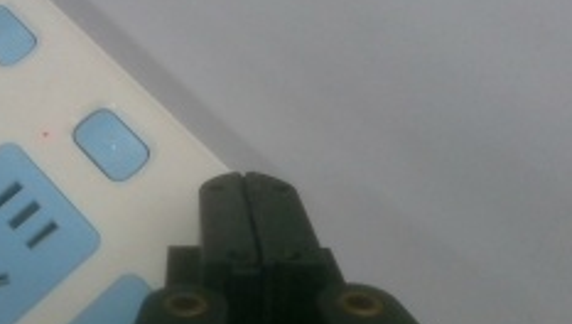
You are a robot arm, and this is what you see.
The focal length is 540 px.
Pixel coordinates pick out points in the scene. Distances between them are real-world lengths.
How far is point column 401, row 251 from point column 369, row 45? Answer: about 6.6 cm
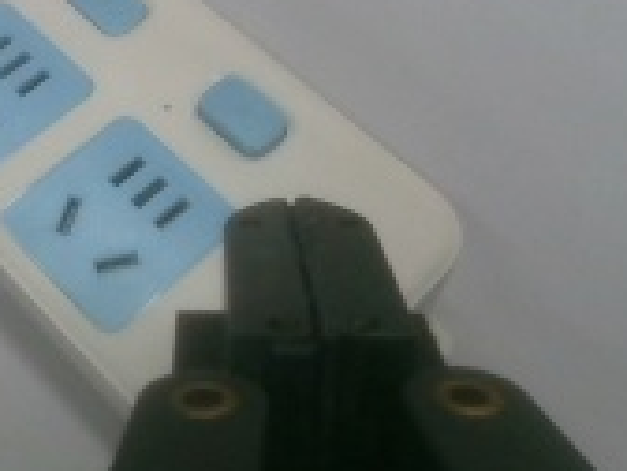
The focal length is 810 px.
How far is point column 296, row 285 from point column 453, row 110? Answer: about 12.6 cm
